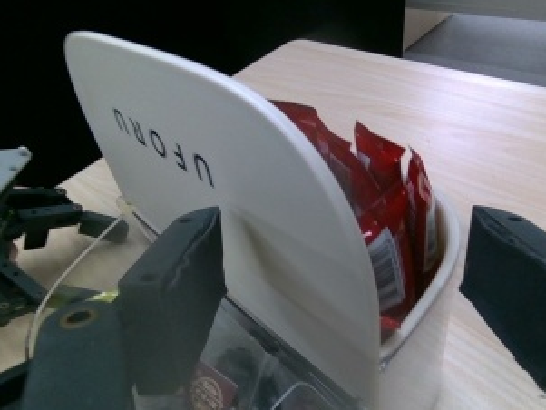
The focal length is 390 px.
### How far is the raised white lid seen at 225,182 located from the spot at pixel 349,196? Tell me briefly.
Roughly 0.070 meters in a straight line.

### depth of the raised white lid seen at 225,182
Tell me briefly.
That's 0.094 meters.

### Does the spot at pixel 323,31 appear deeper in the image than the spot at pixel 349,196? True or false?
True

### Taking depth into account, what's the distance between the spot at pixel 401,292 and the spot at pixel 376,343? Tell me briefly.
~0.047 meters

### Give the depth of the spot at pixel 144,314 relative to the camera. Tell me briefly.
The depth is 0.071 meters.

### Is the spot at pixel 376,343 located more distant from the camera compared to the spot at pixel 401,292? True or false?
False

